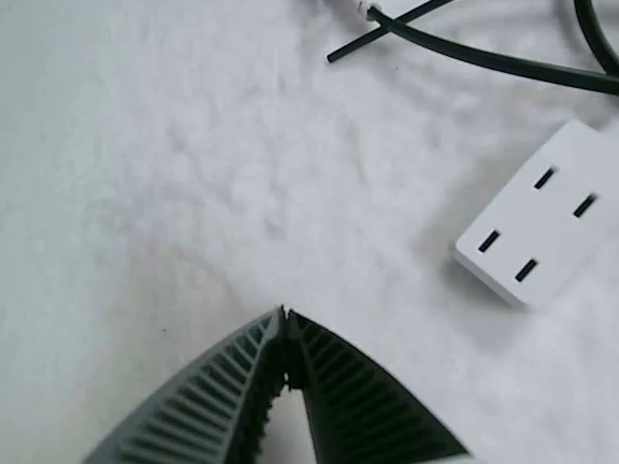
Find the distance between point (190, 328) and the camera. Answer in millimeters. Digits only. 165
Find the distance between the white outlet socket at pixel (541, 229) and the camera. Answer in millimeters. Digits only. 128
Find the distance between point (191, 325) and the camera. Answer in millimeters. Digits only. 165
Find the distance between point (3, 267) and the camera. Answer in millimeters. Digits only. 195
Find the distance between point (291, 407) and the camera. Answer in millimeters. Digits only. 149
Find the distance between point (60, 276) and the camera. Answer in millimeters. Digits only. 186
